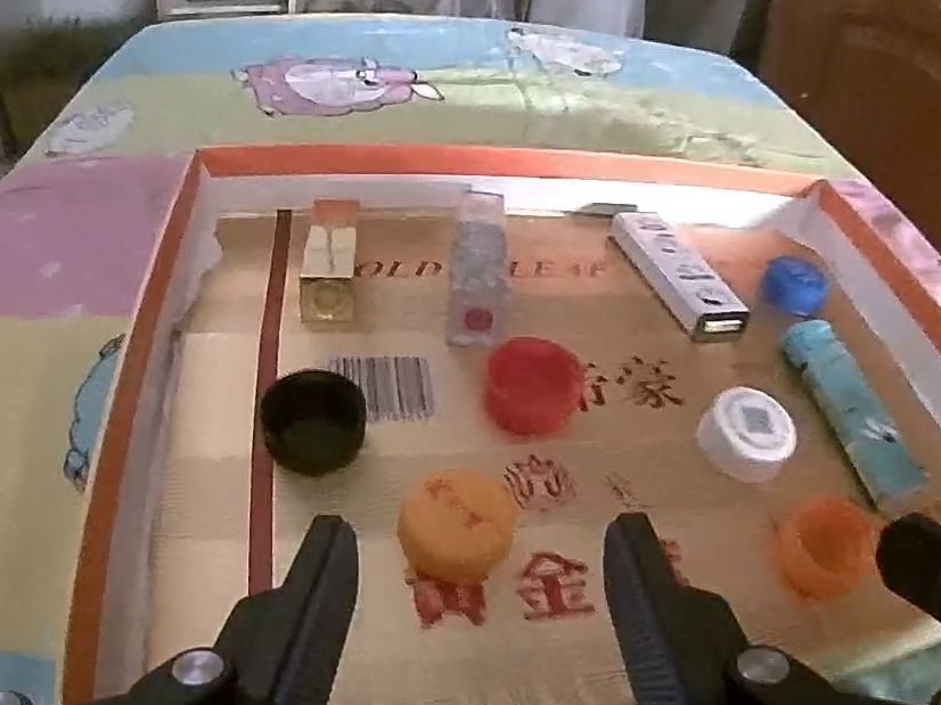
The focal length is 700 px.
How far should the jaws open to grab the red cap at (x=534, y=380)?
1.1 inches.
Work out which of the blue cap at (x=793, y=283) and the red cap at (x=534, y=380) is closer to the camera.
The red cap.
